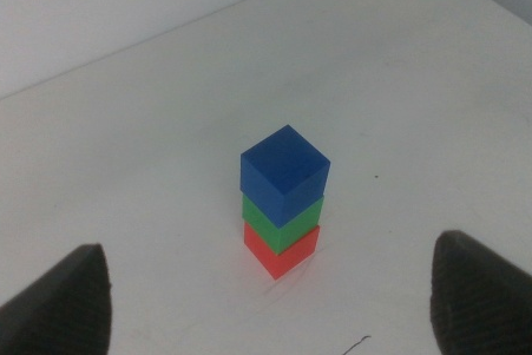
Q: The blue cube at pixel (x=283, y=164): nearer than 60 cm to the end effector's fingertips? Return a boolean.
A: true
